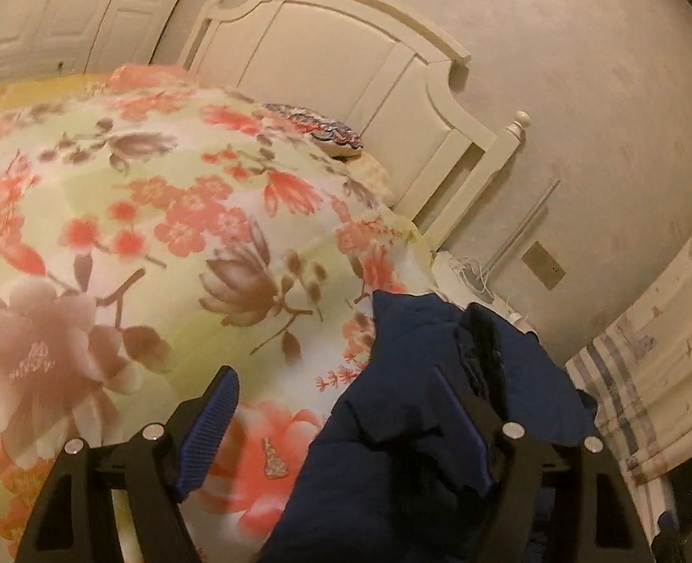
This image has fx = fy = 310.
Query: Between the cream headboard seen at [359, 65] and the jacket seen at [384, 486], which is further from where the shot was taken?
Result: cream headboard
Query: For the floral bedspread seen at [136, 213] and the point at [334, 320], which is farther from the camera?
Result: point at [334, 320]
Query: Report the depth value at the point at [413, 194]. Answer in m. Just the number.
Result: 0.995
